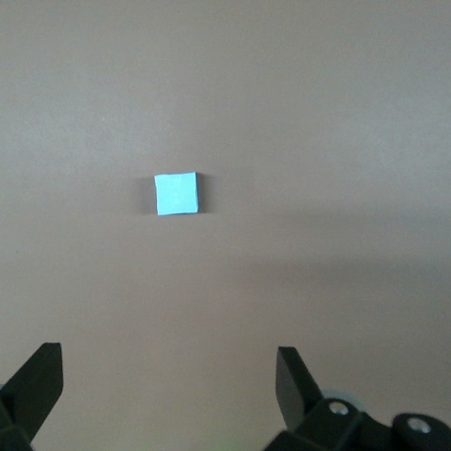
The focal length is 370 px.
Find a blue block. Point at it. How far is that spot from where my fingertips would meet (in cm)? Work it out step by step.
Where the fingertips would meet: at (169, 367), depth ≈ 16.4 cm
Blue block: at (176, 188), depth ≈ 54.3 cm
Forward = object depth - fingertip depth = 54.3 - 16.4 = 37.9 cm
Right of the fingertips ≈ -1.4 cm
Down from the fingertips ≈ -12.4 cm
Distance = sqrt(forward^2 + right^2 + down^2) = sqrt(37.9^2 + (-1.4)^2 + (-12.4)^2) = 39.9 cm
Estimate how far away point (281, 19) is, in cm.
55.1
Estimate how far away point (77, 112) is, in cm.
58.5
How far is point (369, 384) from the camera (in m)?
0.63
